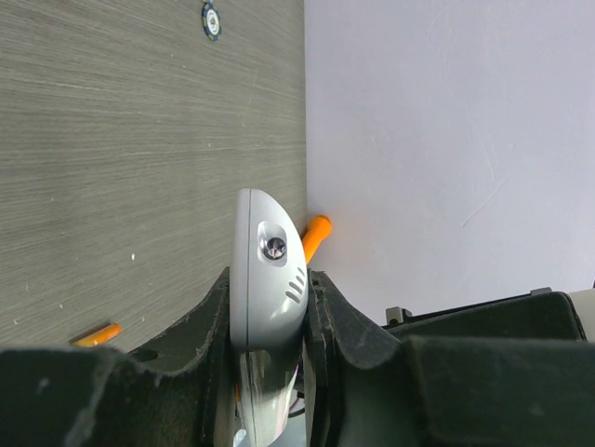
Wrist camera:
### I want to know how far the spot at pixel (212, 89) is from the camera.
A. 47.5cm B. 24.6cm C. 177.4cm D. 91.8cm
A

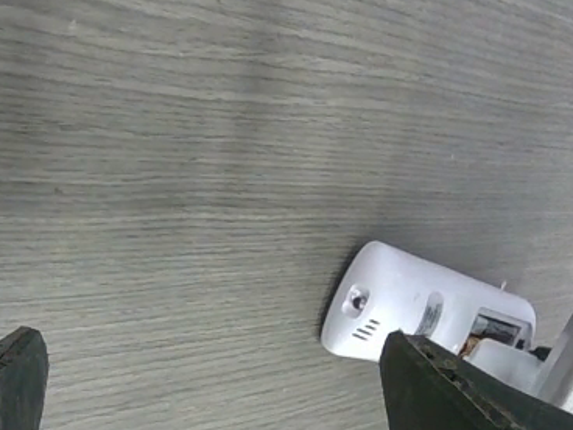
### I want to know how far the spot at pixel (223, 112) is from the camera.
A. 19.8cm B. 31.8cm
A

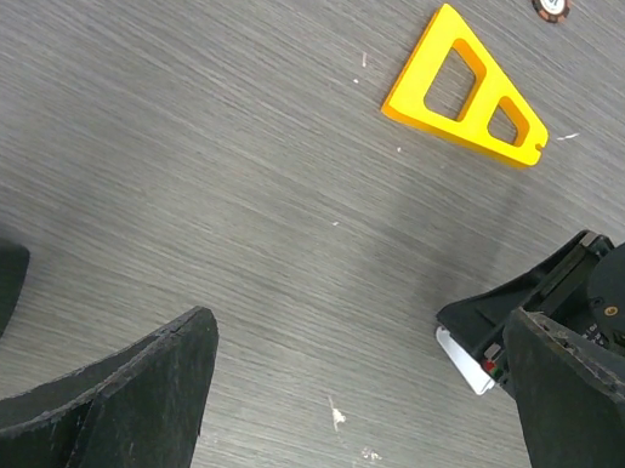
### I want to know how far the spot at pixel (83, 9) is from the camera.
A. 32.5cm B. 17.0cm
A

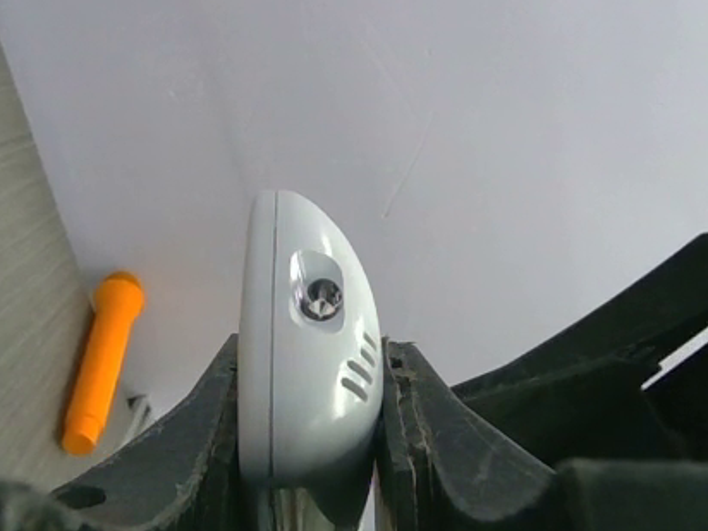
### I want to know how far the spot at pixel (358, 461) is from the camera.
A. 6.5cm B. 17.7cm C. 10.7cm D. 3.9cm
C

